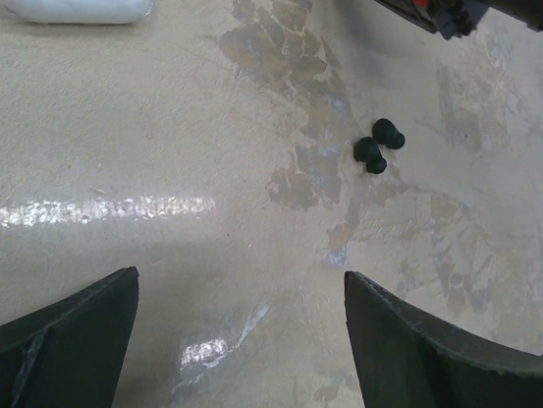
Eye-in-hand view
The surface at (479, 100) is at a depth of 39.9 cm.
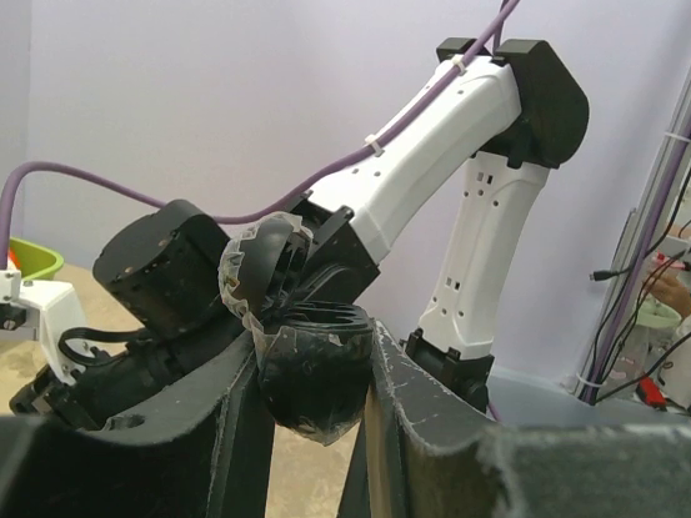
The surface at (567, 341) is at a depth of 77.5 cm.
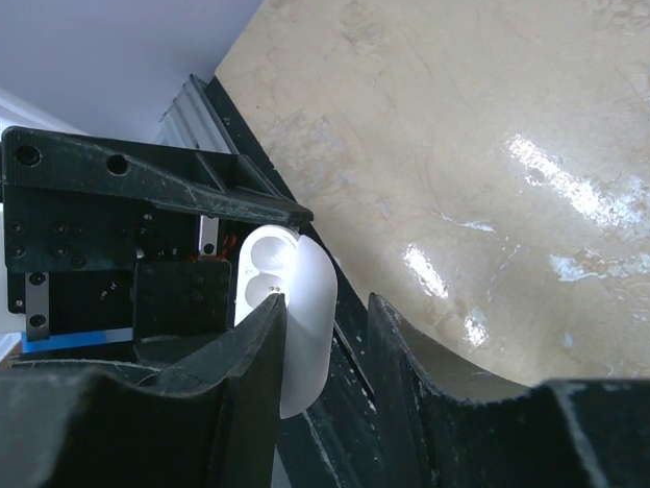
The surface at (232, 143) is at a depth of 55.4 cm.
